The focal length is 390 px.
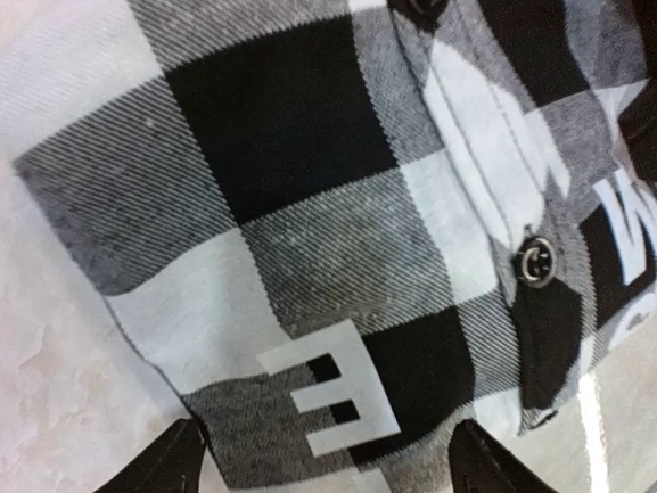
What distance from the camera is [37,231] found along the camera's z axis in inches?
4.64

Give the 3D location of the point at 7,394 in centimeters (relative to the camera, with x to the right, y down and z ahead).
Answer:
(-13.7, 6.4, 11.8)

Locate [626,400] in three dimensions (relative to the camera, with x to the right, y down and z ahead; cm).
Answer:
(16.2, 8.3, 15.6)

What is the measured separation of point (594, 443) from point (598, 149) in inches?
6.15

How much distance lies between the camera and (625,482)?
162mm

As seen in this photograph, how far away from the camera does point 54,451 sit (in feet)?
0.40

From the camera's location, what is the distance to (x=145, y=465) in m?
0.07

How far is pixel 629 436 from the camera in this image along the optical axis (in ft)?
0.52

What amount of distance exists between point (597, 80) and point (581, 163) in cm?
3.4

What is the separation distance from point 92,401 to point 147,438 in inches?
1.02

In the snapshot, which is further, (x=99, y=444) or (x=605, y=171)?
(x=99, y=444)

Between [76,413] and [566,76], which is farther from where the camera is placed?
[76,413]

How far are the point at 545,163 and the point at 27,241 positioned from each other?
177mm

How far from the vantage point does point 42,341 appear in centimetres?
12.0

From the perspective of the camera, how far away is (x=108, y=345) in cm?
12.4

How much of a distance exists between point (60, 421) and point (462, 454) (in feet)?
0.49

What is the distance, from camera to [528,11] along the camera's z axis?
0.297 feet

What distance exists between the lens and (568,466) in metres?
0.15

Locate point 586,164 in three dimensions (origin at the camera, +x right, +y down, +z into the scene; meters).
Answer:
(0.078, -0.025, 0.098)

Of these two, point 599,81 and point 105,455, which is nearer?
point 599,81

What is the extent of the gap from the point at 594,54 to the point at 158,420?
0.20m
